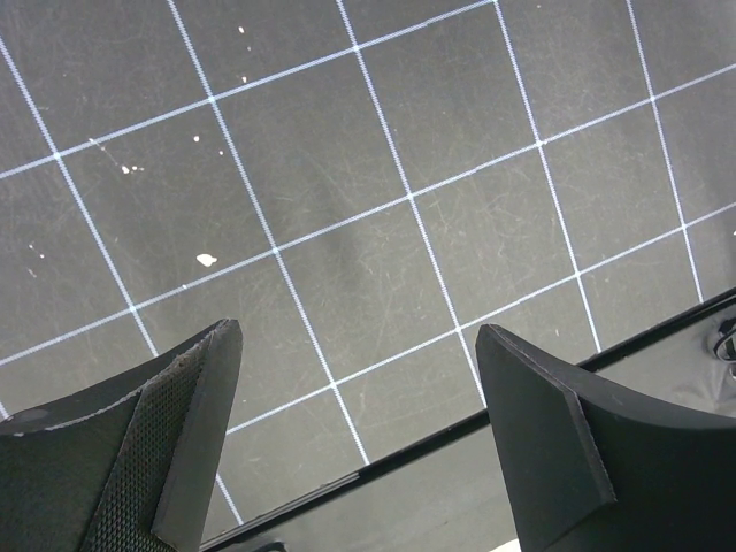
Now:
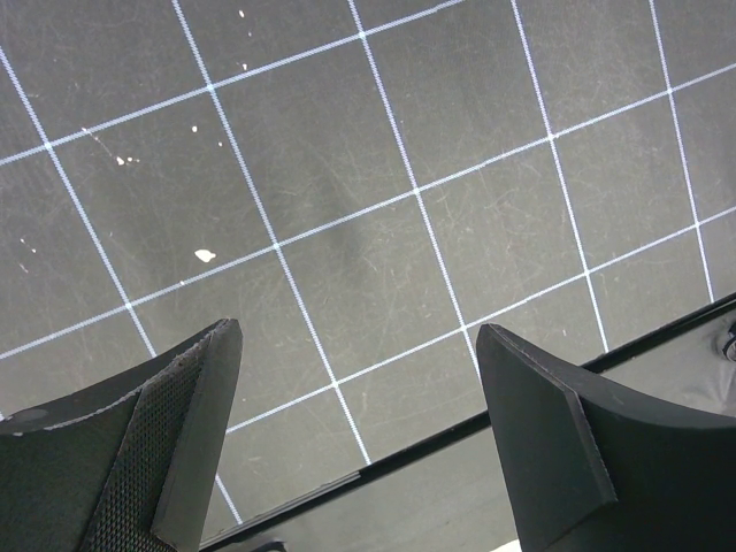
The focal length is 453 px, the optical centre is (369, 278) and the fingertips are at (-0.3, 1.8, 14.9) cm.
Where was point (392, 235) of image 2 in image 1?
[387, 239]
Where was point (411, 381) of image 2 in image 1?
[407, 381]
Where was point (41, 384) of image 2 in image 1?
[48, 386]
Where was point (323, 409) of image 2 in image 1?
[322, 410]
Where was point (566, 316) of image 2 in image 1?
[558, 317]
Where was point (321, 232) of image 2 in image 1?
[318, 237]
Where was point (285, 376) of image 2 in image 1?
[285, 377]
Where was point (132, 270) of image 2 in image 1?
[136, 275]
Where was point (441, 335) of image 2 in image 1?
[436, 336]
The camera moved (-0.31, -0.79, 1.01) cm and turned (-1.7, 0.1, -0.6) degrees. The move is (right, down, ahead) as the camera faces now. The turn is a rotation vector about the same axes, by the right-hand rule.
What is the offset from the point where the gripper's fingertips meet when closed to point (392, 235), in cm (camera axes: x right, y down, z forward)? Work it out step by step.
Same point in image 1: (387, 239)
Lens distortion: small
Corrected for the turn = (387, 239) rotated by (1.7, -0.1, 0.6) degrees = (387, 226)
Shift in y = 226 - 235 = -9 px, too small to triangulate
Estimated depth ≈ 32.0 cm
Right of the camera = (x - centre x) × depth / focal length = (392 - 369) × 32.0 / 453 = 1.6 cm
Down from the camera = (y - centre y) × depth / focal length = (235 - 278) × 32.0 / 453 = -3.0 cm
From the fingertips = (right, down, depth) - fingertips = (1.6, -3.0, 32.0) - (-0.3, 1.8, 14.9) = (1.9, -4.8, 17.1) cm
Between the fingers? no
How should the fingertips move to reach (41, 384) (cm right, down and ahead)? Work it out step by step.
Same point in image 1: (48, 386)
Lens distortion: small
Corrected for the turn = (48, 386) rotated by (1.7, -0.1, 0.6) degrees = (48, 369)
Shift in y = 369 - 384 = -15 px
Pixels from centre = 369 - 278 = 91 px
Depth = (focal length × move down - pixels from centre × move ahead) / shift = (453 × (-0.79) - 91 × 1.01) / (-15) = (-357.87 - 91.91) / (-15) = -449.78 / (-15) = 30.0 cm
Right of the camera ≈ -22.0 cm
Down from the camera ≈ 7.1 cm
From the fingertips = (right, down, depth) - fingertips = (-22.0, 7.1, 30.0) - (-0.3, 1.8, 14.9) = (-21.7, 5.3, 15.1) cm
Between the fingers? no
